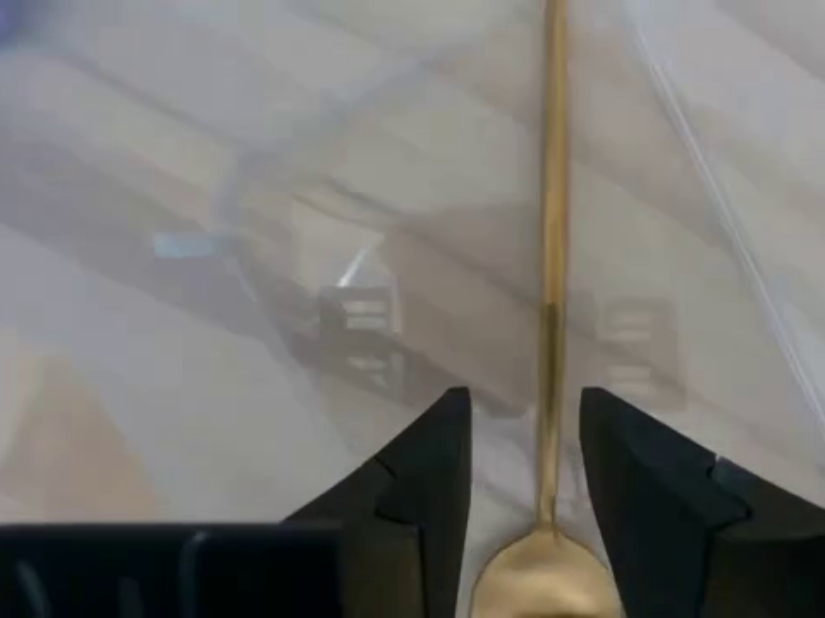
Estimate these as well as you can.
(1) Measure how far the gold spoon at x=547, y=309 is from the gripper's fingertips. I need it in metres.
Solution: About 0.046 m from the gold spoon at x=547, y=309.
